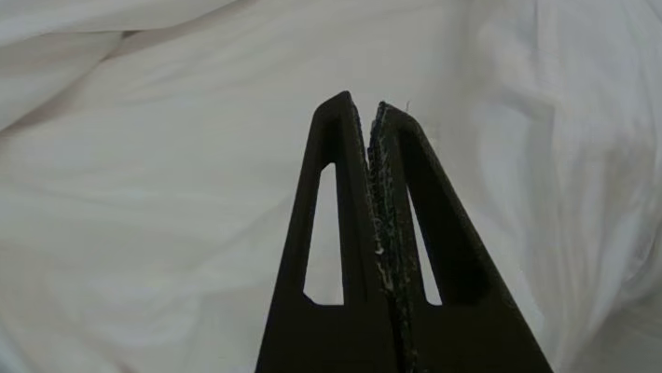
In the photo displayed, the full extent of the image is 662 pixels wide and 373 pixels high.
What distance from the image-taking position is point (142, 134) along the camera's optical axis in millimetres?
402

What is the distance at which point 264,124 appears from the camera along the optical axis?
398 millimetres

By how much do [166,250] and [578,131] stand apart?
9.24 inches

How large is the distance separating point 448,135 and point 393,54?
117 mm

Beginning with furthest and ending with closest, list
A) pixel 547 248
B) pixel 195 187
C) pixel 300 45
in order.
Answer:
pixel 300 45
pixel 195 187
pixel 547 248

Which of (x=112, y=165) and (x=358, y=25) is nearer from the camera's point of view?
(x=112, y=165)

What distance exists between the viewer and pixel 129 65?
442 mm

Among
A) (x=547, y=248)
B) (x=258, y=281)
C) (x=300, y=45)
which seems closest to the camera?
(x=547, y=248)

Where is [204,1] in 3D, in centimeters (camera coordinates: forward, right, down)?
(48.2, -10.3, -15.0)

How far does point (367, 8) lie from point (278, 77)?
0.350 feet

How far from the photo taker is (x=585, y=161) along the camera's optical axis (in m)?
0.315

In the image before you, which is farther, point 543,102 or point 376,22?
point 376,22

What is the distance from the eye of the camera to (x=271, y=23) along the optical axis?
18.44 inches

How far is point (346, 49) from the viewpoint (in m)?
0.432

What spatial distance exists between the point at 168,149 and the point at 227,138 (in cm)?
4.0

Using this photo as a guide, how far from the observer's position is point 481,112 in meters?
0.311

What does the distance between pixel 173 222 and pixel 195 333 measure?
7.3cm

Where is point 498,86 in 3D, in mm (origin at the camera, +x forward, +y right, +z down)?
(315, 88, -53)

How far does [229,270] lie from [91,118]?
6.55 inches

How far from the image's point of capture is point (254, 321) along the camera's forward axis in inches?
12.38

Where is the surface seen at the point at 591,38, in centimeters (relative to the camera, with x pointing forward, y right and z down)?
(33.5, 14.6, -8.3)

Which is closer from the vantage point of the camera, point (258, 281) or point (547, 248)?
point (547, 248)

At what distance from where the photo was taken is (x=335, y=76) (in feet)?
1.358
